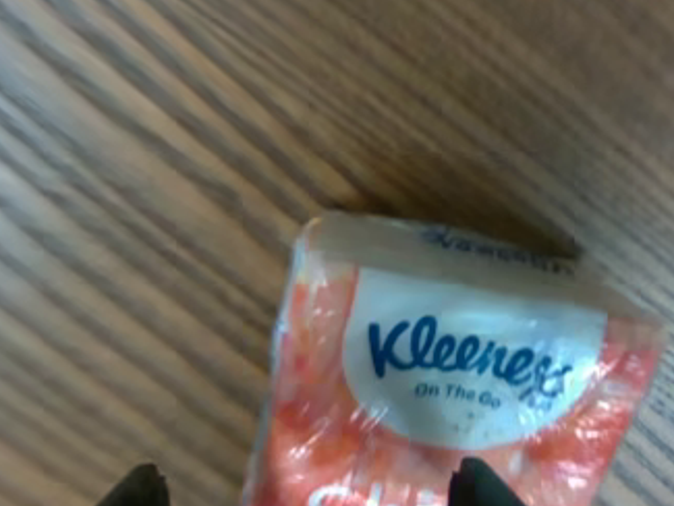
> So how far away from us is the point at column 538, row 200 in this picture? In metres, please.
0.117
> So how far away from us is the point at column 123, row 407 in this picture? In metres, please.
0.124
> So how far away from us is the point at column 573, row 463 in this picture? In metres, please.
0.105
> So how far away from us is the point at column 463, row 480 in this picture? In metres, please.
0.088
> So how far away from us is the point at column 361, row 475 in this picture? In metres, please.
0.102
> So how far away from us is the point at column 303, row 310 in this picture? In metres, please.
0.095
